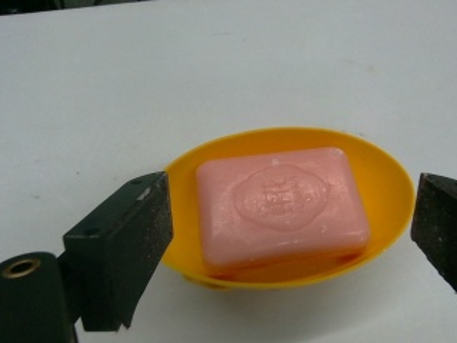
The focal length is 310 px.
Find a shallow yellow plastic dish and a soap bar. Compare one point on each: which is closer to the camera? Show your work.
Shallow yellow plastic dish: at (386, 187), depth ~ 15.8 cm
Soap bar: at (282, 215), depth ~ 13.8 cm
Compare the depths: 13.8 < 15.8
Closer to the camera: soap bar
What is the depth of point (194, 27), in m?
0.270
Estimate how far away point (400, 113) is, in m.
0.243
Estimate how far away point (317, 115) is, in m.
0.236
